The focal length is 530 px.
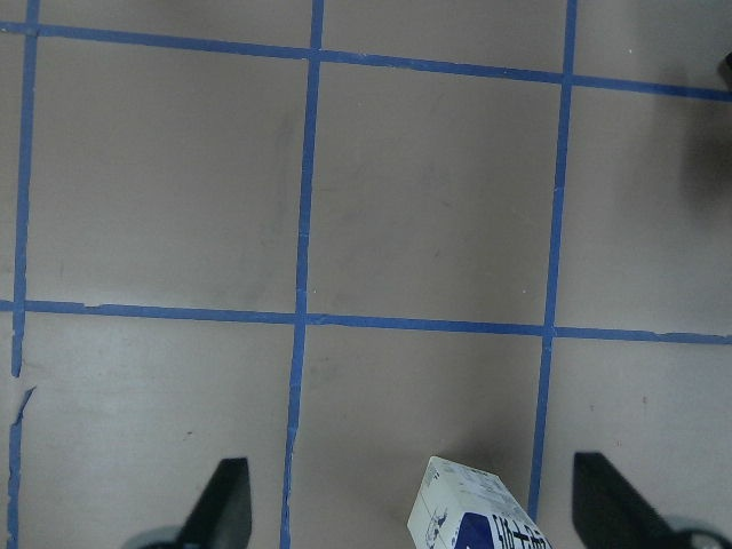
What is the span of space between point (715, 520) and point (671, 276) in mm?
260

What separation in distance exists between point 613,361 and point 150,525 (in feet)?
1.526

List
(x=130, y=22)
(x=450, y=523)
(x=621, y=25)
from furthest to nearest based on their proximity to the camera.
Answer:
(x=621, y=25)
(x=130, y=22)
(x=450, y=523)

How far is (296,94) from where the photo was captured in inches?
18.82

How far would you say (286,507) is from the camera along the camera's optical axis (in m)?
0.499

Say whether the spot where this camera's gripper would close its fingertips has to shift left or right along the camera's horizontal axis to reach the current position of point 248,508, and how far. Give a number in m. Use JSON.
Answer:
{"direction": "left", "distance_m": 0.045}

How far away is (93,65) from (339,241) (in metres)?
0.262

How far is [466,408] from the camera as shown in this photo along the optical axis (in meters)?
0.510

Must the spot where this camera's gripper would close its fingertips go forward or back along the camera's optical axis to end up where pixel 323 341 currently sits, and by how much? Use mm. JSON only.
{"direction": "forward", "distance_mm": 333}

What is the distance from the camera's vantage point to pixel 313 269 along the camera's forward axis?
0.488 meters

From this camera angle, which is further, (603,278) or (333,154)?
(603,278)

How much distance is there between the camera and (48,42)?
456 millimetres

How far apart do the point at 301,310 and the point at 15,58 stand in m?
0.328

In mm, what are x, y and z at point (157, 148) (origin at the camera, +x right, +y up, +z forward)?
(-186, 112, 469)

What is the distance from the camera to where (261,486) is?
1.625 ft

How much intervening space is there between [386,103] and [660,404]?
39.9 centimetres

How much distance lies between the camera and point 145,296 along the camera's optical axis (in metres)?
0.476

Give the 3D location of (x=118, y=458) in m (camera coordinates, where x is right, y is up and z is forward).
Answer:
(-0.227, -0.166, 0.481)

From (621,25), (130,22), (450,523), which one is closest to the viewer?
(450,523)

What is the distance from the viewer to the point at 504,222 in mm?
503

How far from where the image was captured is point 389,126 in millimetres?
488

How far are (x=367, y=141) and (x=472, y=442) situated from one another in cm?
30.2

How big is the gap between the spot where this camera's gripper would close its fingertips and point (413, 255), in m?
0.346

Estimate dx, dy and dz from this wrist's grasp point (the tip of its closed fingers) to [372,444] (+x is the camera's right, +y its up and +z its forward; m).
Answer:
(-0.008, -0.103, 0.343)

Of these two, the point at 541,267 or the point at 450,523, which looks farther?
the point at 541,267

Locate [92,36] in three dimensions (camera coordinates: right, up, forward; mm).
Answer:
(-240, 207, 459)

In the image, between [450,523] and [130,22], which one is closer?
[450,523]
